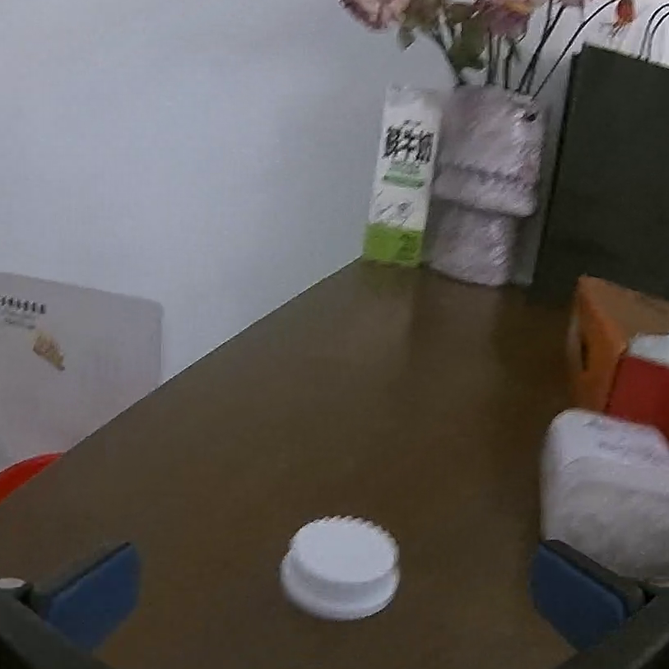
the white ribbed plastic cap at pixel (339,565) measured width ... 1.6 inches.
